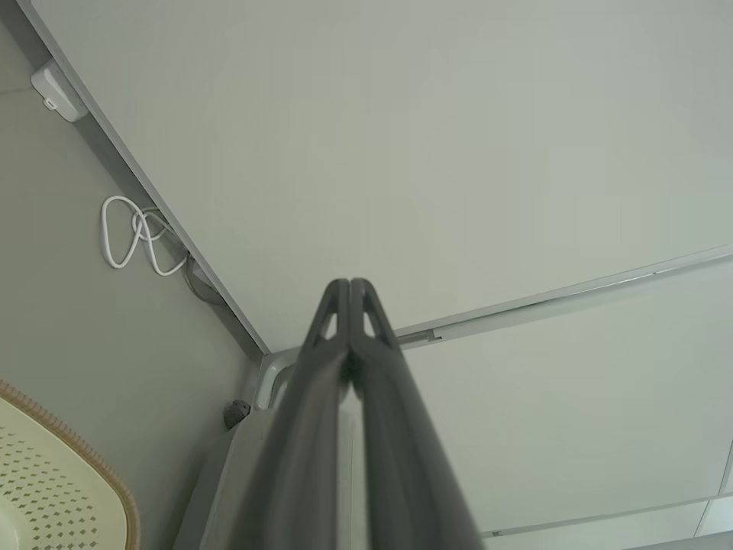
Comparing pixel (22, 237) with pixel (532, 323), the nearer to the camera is pixel (22, 237).
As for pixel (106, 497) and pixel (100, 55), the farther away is pixel (100, 55).
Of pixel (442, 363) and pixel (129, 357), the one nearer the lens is pixel (129, 357).
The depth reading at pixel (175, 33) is 55 cm.
